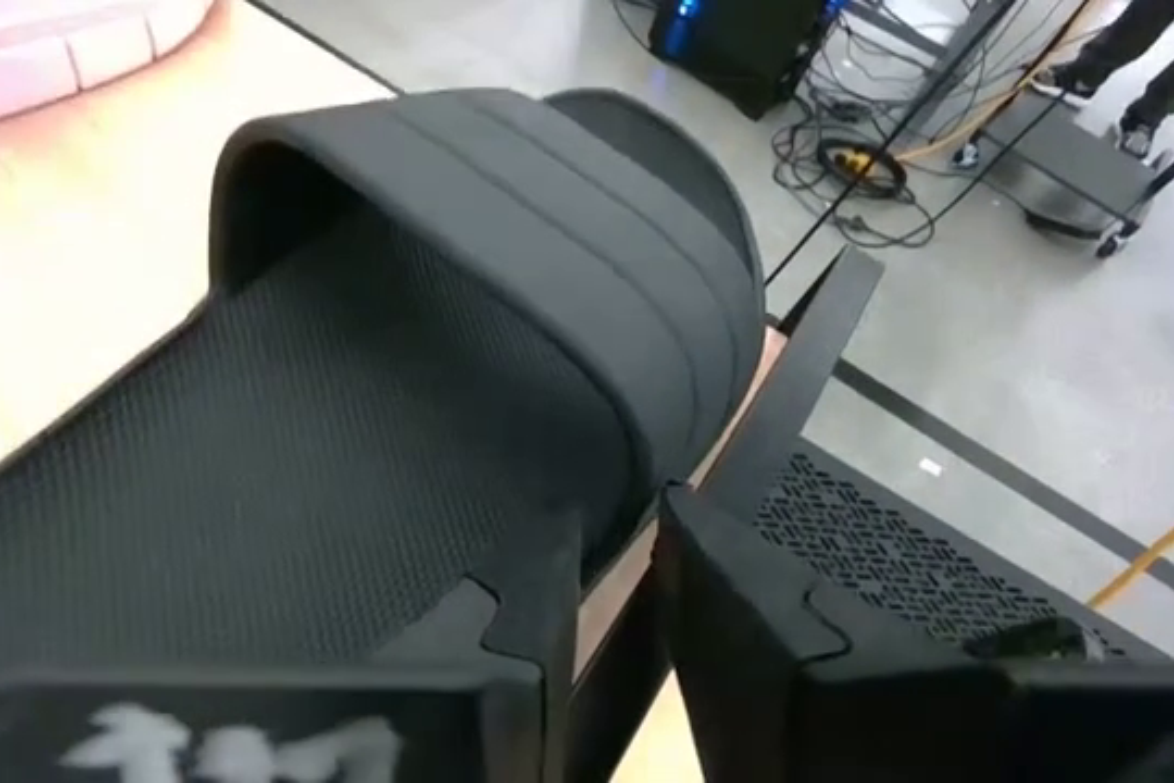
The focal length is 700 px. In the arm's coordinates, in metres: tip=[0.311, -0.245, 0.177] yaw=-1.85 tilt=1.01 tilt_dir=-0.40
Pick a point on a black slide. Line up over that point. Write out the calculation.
Black slide: pixel (453, 366)
Going straight down, the gripper lands at: (614, 514)
Gap right in the picture ≈ -0.027 m
Gap up in the picture ≈ 0.032 m
Picture right, in the arm's axes = (cos(yaw), sin(yaw)) = (cos(-1.85), sin(-1.85)) = (-0.276, -0.961)
Picture up, in the arm's axes = (-sin(yaw), cos(yaw)) = (0.961, -0.276)
Move = gap right × picture right + gap up × picture up = -0.027 × (-0.276, -0.961) + 0.032 × (0.961, -0.276) = (0.038, 0.017) m
Goal = tip + move = (0.311, -0.245) + (0.038, 0.017) = (0.349, -0.228) m
Length of the move = √(0.038² + 0.017²) = 0.042 m
Lined up before the move (within 0.02 m)? 0.042 ≥ 0.02, so no
